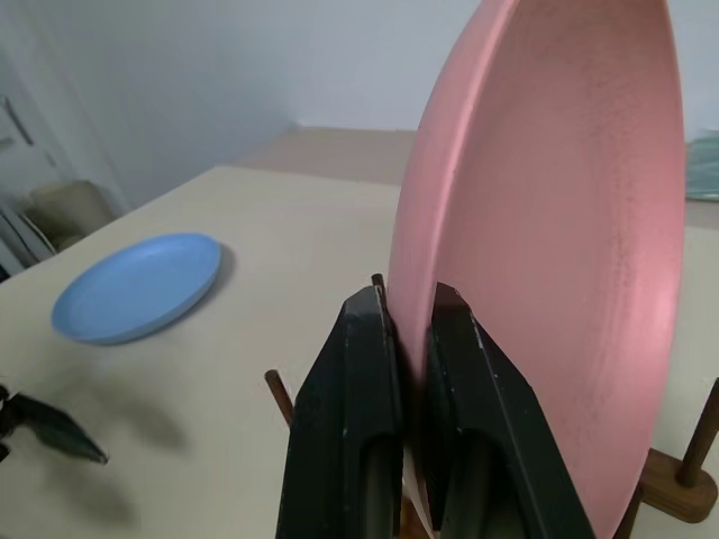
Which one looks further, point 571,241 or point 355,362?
point 571,241

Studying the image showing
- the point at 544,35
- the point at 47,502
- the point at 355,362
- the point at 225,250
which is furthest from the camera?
the point at 225,250

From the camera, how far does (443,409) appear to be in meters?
0.062

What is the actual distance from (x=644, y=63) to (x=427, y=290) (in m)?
0.139

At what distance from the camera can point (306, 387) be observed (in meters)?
0.065

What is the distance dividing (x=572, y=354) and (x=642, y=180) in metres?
0.076

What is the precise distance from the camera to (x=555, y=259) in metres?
0.164

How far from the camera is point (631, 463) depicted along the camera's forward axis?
168 millimetres

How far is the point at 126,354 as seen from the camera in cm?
42.5

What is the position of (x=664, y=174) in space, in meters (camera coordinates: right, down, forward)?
(0.125, -0.038, 0.176)

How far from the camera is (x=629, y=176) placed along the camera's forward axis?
0.175 meters

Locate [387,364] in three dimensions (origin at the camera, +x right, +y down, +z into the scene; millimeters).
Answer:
(5, 14, 65)

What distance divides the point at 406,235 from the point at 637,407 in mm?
160

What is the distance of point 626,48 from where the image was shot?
5.64 inches

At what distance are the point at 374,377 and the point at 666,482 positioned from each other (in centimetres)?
23.7

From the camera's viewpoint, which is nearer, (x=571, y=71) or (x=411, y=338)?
(x=411, y=338)

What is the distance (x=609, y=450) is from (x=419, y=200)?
6.08 inches

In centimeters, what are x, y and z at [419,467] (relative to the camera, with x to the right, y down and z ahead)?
(1.0, 3.1, 6.9)

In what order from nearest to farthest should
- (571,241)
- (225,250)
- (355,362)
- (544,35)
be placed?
(355,362) < (544,35) < (571,241) < (225,250)

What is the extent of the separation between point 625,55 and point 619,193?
0.176 feet

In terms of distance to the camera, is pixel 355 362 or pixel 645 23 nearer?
pixel 355 362

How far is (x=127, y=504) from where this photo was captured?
0.964ft

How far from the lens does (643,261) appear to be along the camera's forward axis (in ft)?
0.607
